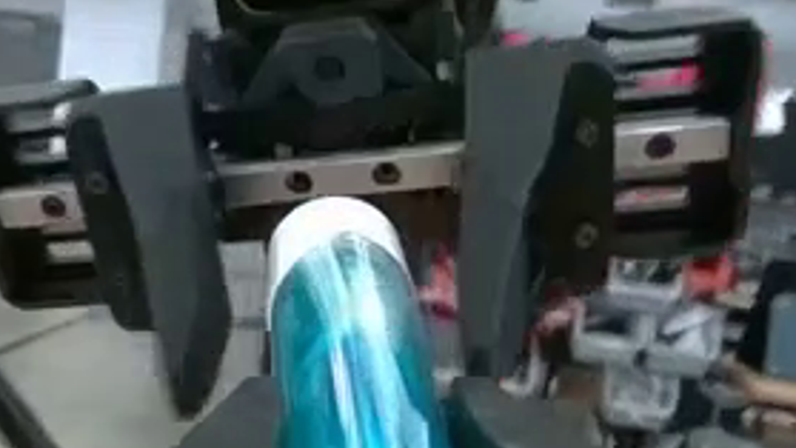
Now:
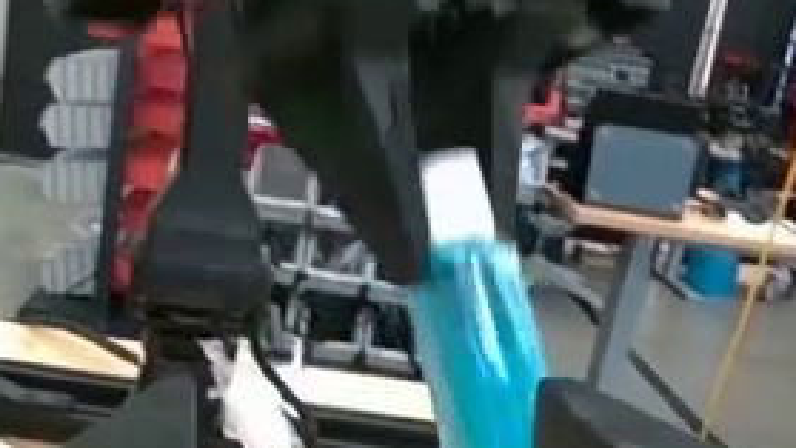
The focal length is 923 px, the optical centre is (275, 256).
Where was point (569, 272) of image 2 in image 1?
[750, 445]
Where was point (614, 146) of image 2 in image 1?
[795, 315]
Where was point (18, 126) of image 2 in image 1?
hidden
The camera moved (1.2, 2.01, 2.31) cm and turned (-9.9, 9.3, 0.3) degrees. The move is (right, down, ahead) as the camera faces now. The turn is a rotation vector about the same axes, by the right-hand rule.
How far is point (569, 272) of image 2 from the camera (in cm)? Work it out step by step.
Same point in image 1: (750, 445)
Lens distortion: small
Without the rotation = (750, 445) rotated by (9.9, -9.3, -0.3) degrees = (567, 274)
Shift in x = 567 − 569 = -2 px, too small to triangulate
Depth ≈ 357.5 cm
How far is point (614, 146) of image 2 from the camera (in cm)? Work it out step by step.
Same point in image 1: (795, 315)
Lens distortion: small
Without the rotation = (795, 315) rotated by (9.9, -9.3, -0.3) degrees = (614, 154)
Shift in y = 154 − 146 = 8 px, too small to triangulate
Depth ≈ 208.6 cm
